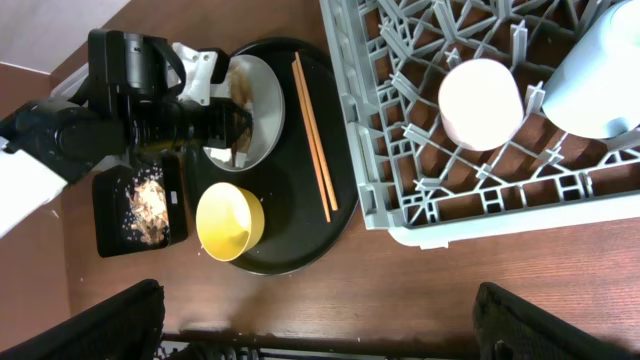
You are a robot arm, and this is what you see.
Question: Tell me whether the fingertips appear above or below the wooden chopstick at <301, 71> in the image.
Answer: Below.

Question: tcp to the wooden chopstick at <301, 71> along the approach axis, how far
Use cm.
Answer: 42.8 centimetres.

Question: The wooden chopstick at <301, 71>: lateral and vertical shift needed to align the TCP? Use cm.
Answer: Left by 2.6 centimetres, up by 1.7 centimetres.

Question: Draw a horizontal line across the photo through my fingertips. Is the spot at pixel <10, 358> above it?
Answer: No.

